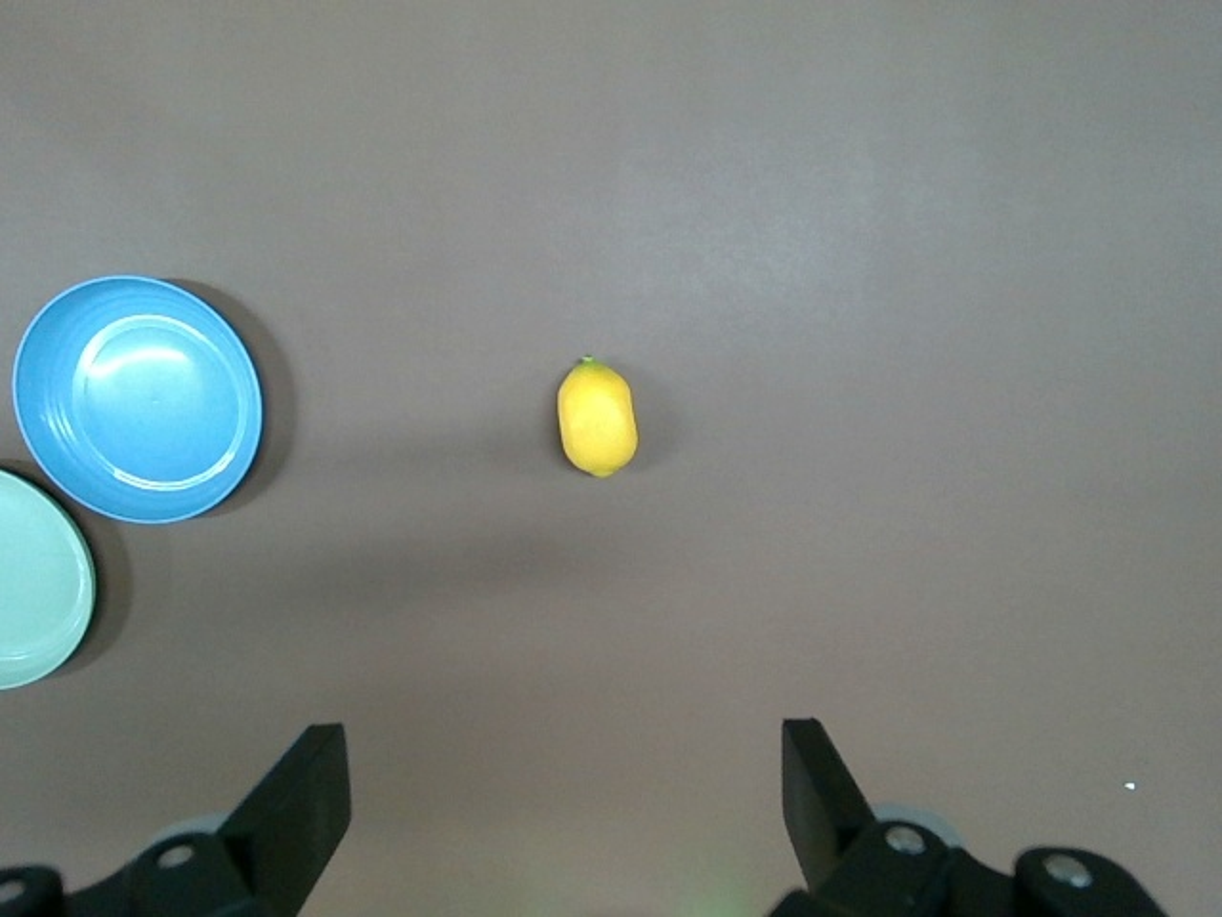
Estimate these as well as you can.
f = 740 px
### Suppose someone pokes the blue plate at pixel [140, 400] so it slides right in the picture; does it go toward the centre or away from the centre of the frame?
toward the centre

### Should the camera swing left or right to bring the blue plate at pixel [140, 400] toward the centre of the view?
left

